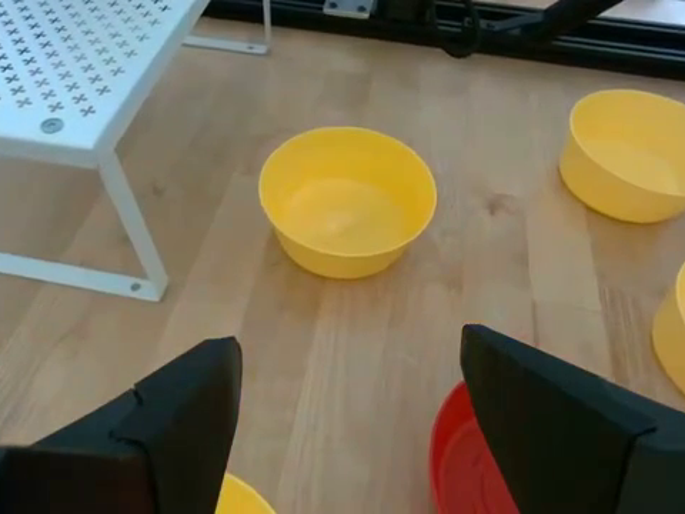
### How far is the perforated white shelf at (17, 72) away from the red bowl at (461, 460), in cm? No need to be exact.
Straight line: 30 cm.

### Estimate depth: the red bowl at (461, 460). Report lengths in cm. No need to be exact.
That's 25 cm.

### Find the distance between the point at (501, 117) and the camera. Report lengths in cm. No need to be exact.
Estimated at 44 cm.

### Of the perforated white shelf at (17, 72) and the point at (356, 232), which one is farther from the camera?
That's the point at (356, 232).

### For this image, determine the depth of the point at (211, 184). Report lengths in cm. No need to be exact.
Somewhere near 36 cm.

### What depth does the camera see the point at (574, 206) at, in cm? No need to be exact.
It's about 38 cm away.

